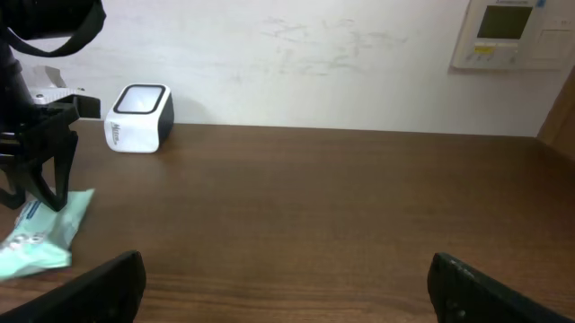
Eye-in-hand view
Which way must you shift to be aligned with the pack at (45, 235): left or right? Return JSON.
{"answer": "left"}
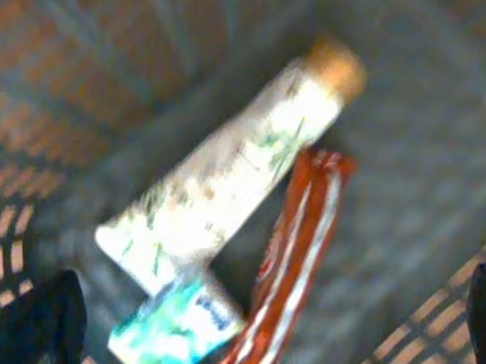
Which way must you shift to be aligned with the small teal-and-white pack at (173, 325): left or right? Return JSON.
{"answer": "left"}
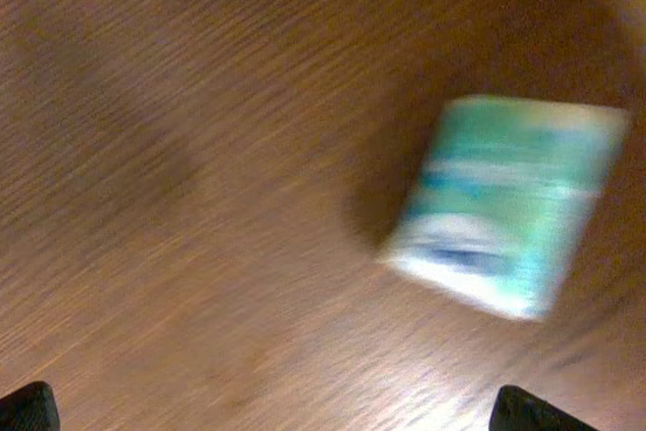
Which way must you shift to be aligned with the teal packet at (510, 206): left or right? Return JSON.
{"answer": "right"}
